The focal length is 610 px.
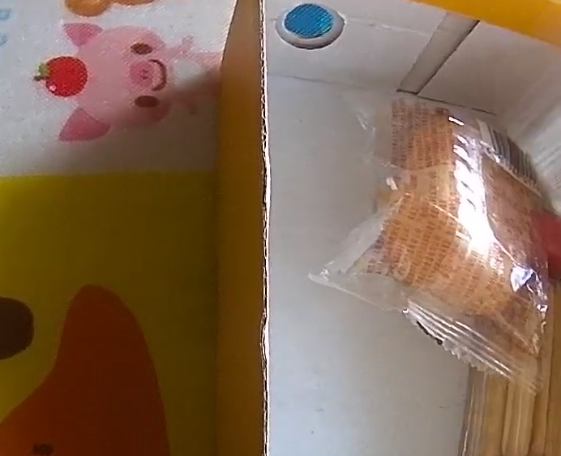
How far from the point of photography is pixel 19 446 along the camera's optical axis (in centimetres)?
16.6

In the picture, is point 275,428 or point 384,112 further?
point 384,112

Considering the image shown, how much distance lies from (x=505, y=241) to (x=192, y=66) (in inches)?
5.20

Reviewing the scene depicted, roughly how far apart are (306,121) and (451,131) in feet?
0.165

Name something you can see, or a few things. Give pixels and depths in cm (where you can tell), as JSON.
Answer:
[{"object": "yellow box", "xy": [241, 273]}, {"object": "cracker packet", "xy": [459, 232], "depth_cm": 18.9}]

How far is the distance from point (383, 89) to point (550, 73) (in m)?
0.063

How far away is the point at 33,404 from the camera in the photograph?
172mm

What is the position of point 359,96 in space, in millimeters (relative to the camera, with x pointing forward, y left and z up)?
(220, -29, 48)

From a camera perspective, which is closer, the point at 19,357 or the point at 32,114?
the point at 19,357

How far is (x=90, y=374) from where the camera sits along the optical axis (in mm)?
181

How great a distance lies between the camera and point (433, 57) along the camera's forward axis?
20.6 cm

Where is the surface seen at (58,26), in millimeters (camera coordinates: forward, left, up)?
(225, 85, 84)

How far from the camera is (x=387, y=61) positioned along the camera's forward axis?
0.209m

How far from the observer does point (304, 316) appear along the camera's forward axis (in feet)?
0.668

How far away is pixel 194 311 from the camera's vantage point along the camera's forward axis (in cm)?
19.7

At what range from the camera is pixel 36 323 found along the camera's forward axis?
18.2 centimetres

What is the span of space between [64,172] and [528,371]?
0.582ft

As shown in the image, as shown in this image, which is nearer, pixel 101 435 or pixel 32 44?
pixel 101 435
